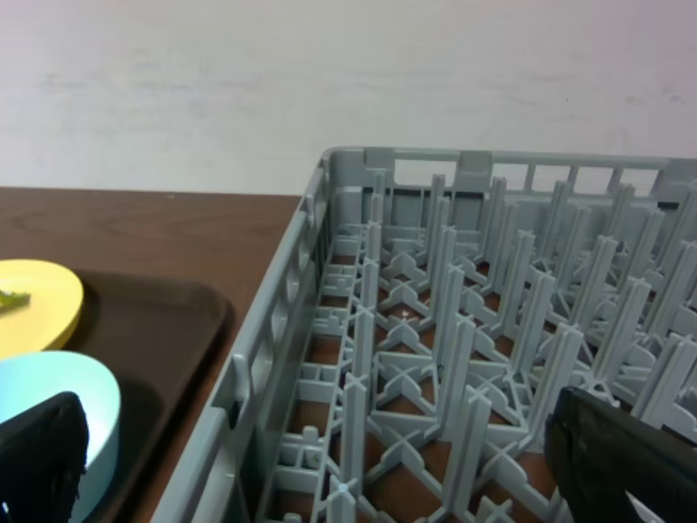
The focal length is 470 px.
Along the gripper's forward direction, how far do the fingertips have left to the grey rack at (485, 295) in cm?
28.5 cm
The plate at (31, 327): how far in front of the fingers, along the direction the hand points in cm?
25.4 cm
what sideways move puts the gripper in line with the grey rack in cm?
Right 15.0 cm
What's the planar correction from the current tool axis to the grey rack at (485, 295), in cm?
Right 15.0 cm / down 12.5 cm
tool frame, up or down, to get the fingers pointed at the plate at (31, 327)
Down
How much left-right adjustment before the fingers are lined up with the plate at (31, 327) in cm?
Left 23.0 cm
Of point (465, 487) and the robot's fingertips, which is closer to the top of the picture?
The robot's fingertips
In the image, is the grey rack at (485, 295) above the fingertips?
Yes
